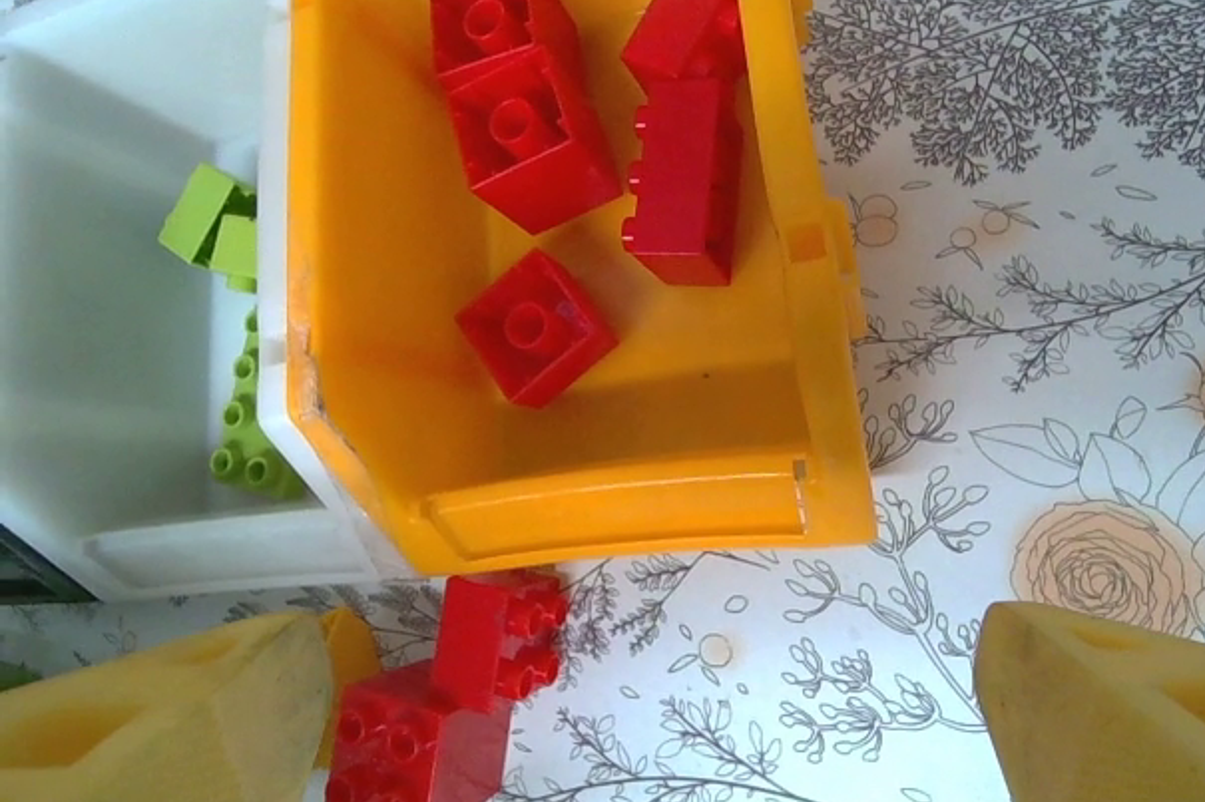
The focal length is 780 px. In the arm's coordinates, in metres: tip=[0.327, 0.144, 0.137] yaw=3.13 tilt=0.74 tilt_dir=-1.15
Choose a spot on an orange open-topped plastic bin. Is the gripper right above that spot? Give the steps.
Orange open-topped plastic bin: at (383, 247)
Going straight down, the gripper lands at: (812, 575)
Offset right in the picture: about -0.094 m
Offset up in the picture: about 0.084 m
Picture right, in the arm's axes = (cos(yaw), sin(yaw)) = (cos(3.13), sin(3.13)) = (-1.000, 0.012)
Picture up, in the arm's axes = (-sin(yaw), cos(yaw)) = (-0.012, -1.000)
Move = offset right * picture right + offset up * picture up = -0.094 * (-1.000, 0.012) + 0.084 * (-0.012, -1.000) = (0.093, -0.085) m
New position = tip + move = (0.327, 0.144) + (0.093, -0.085) = (0.420, 0.059) m
Distance to move = sqrt(0.093^2 + (-0.085)^2) = 0.126 m
Lined up (within 0.02 m)? 0.126 >= 0.02, so no
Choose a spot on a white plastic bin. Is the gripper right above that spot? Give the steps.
White plastic bin: at (134, 74)
Going straight down, the gripper lands at: (812, 575)
Offset right in the picture: about -0.201 m
Offset up in the picture: about 0.160 m
Picture right, in the arm's axes = (cos(yaw), sin(yaw)) = (cos(3.13), sin(3.13)) = (-1.000, 0.012)
Picture up, in the arm's axes = (-sin(yaw), cos(yaw)) = (-0.012, -1.000)
Move = offset right * picture right + offset up * picture up = -0.201 * (-1.000, 0.012) + 0.160 * (-0.012, -1.000) = (0.199, -0.162) m
New position = tip + move = (0.327, 0.144) + (0.199, -0.162) = (0.526, -0.018) m
Distance to move = sqrt(0.199^2 + (-0.162)^2) = 0.257 m
Lined up (within 0.02 m)? 0.257 >= 0.02, so no
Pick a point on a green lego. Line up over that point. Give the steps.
Green lego: at (214, 194)
Going straight down, the gripper lands at: (812, 575)
Offset right in the picture: about -0.182 m
Offset up in the picture: about 0.122 m
Picture right, in the arm's axes = (cos(yaw), sin(yaw)) = (cos(3.13), sin(3.13)) = (-1.000, 0.012)
Picture up, in the arm's axes = (-sin(yaw), cos(yaw)) = (-0.012, -1.000)
Move = offset right * picture right + offset up * picture up = -0.182 * (-1.000, 0.012) + 0.122 * (-0.012, -1.000) = (0.181, -0.124) m
New position = tip + move = (0.327, 0.144) + (0.181, -0.124) = (0.508, 0.020) m
Distance to move = sqrt(0.181^2 + (-0.124)^2) = 0.219 m
Lined up already (within 0.02 m)? 0.219 >= 0.02, so no
